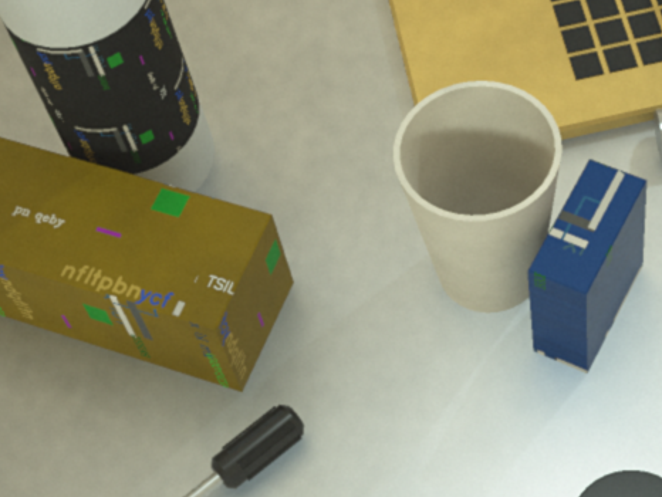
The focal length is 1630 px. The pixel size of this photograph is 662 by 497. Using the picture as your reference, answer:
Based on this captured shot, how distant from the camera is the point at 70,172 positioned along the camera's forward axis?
0.827 meters

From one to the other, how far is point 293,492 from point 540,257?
169mm

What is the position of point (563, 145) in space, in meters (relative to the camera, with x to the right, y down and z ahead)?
(0.126, -0.056, 0.878)

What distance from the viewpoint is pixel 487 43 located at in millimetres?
905

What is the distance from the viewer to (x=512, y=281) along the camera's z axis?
2.629ft

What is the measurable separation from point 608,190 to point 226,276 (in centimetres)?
18.7

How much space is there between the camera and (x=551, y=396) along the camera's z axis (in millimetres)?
803

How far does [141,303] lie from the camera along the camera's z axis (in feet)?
2.566

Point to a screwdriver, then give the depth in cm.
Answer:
[245, 456], 78.9 cm

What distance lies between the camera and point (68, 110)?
81.2 centimetres

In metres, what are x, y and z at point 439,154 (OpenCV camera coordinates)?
(0.054, -0.047, 0.800)

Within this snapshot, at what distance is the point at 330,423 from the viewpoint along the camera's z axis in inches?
32.01

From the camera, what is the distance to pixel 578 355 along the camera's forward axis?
79.4 cm

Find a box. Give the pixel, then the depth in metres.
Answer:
[93, 253], 0.800 metres
